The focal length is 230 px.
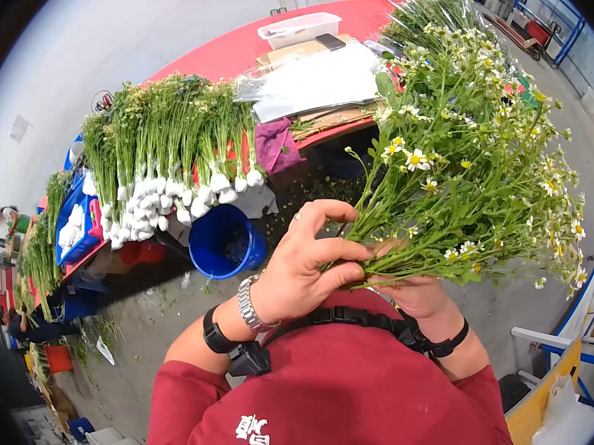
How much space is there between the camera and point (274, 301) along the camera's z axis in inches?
8.65

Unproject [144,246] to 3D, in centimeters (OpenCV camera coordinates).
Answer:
(-112.5, 16.2, 140.3)

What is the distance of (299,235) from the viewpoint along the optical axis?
0.229 meters

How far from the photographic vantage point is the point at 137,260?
5.085 ft

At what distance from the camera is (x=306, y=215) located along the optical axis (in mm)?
232

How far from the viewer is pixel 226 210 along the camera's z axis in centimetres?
114.0

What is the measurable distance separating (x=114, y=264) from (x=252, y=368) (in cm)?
196.5

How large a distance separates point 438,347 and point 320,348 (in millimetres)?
176

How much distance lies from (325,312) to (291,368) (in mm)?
114

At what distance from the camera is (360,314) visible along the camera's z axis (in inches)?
12.71

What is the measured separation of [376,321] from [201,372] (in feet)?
0.896

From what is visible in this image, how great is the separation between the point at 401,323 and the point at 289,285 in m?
0.238

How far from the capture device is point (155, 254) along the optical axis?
5.117 feet

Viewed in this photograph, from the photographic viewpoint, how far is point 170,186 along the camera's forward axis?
0.782 metres

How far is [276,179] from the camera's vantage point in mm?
1608

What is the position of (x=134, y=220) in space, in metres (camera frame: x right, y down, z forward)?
(-0.691, -0.016, 0.794)

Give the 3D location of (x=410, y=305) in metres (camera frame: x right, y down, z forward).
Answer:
(0.129, 0.095, 0.226)
